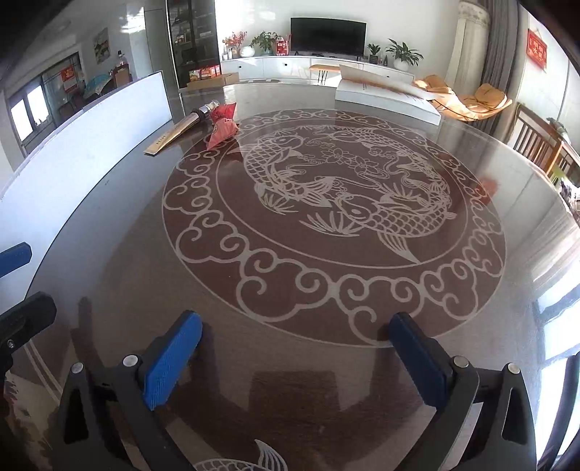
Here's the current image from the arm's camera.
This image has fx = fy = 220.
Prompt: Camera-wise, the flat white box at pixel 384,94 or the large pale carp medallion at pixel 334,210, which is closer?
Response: The large pale carp medallion, it seems.

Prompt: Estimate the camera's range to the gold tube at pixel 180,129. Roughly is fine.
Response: The camera is 25 cm from the gold tube at pixel 180,129.

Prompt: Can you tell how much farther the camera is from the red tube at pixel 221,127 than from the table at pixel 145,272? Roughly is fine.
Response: Estimated 8 cm.

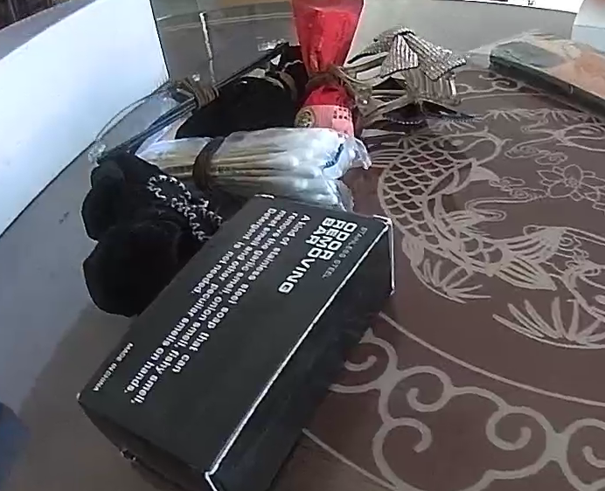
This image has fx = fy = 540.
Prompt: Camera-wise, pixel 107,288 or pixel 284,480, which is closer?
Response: Pixel 284,480, it seems.

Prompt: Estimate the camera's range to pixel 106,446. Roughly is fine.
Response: The camera is 18 cm from pixel 106,446.

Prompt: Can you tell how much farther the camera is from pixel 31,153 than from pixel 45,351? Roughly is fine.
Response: Estimated 12 cm.

